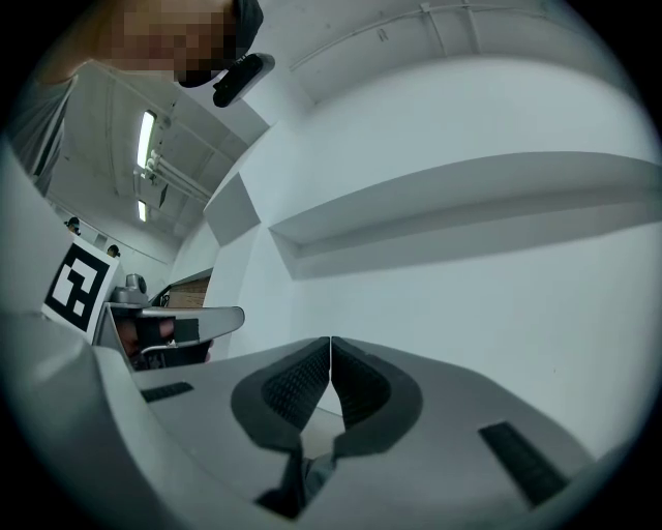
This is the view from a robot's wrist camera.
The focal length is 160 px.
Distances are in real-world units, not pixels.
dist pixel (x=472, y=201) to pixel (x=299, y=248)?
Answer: 23.2 inches
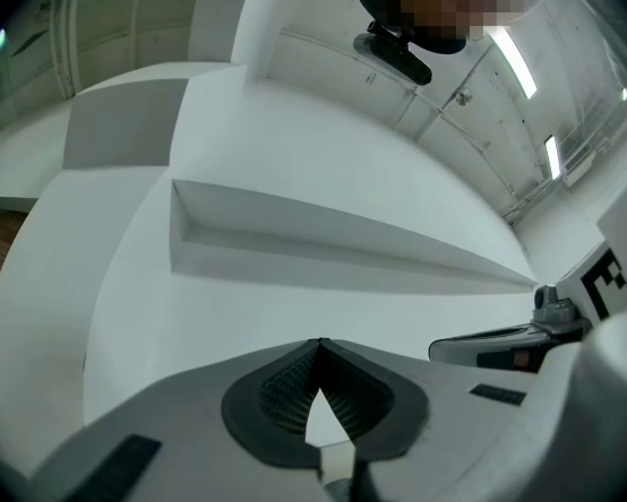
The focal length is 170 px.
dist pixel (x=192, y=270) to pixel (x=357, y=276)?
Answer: 17.5 inches
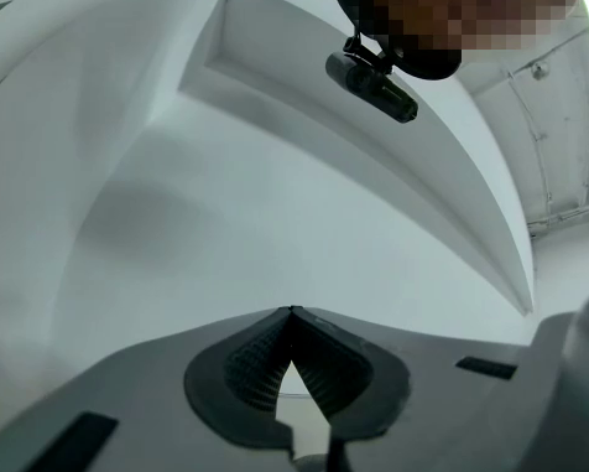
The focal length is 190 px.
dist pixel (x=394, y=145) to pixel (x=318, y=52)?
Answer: 10.5 inches
